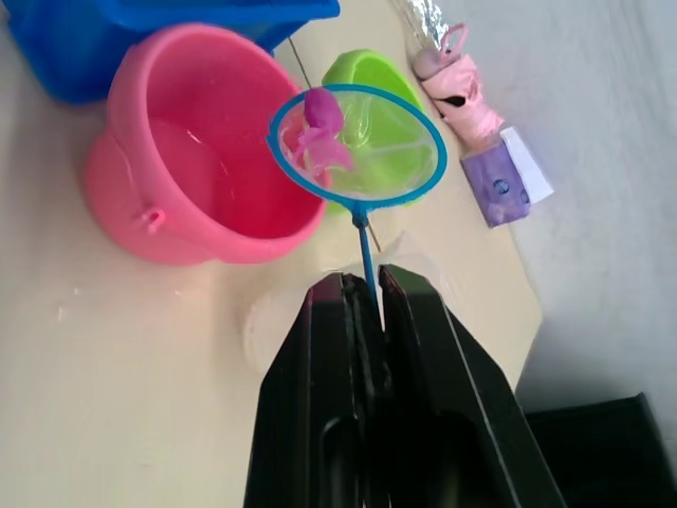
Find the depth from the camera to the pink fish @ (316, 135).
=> ~179 mm
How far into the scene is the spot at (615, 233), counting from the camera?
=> ~650 mm
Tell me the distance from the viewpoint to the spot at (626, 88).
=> ~559 mm
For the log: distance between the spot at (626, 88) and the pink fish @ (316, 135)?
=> ~582 mm
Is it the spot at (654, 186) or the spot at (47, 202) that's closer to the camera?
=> the spot at (47, 202)
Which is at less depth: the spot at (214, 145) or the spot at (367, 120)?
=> the spot at (367, 120)
